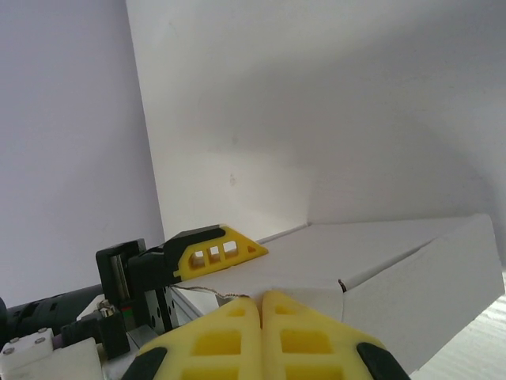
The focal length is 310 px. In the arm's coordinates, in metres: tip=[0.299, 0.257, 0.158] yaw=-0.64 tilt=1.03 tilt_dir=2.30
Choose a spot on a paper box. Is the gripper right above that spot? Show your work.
Paper box: at (409, 281)
Where the gripper would land: (358, 265)
Offset right in the image ≈ 0.009 m
Offset up in the image ≈ -0.010 m
Image right, in the arm's axes = (cos(yaw), sin(yaw)) = (cos(-0.64), sin(-0.64)) = (0.802, -0.597)
Image up, in the arm's axes = (-sin(yaw), cos(yaw)) = (0.597, 0.802)
Move = offset right × image right + offset up × image up = 0.009 × (0.802, -0.597) + (-0.010) × (0.597, 0.802) = (0.001, -0.013) m
Target = tip + move = (0.299, 0.257) + (0.001, -0.013) = (0.300, 0.244) m
Length of the move = √(0.001² + (-0.013)²) = 0.013 m
Lined up (within 0.02 m)? 0.013 < 0.02, so yes
